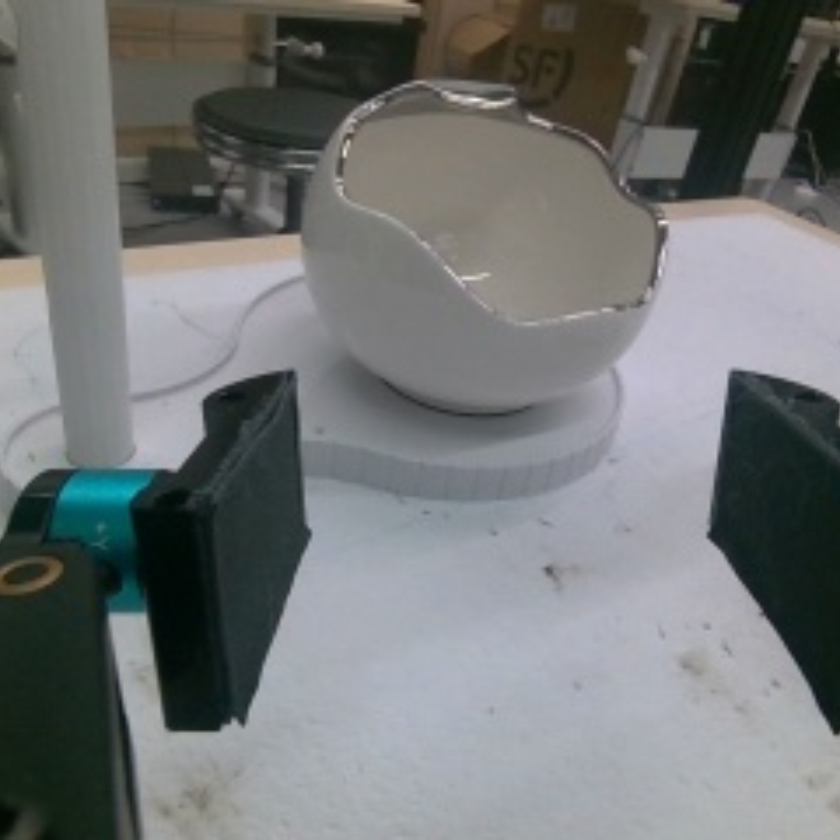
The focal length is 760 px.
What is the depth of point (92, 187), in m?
0.19
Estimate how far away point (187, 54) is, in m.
1.79
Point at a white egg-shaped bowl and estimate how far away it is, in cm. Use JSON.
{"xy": [484, 246], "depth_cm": 33.5}
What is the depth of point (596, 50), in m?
2.50
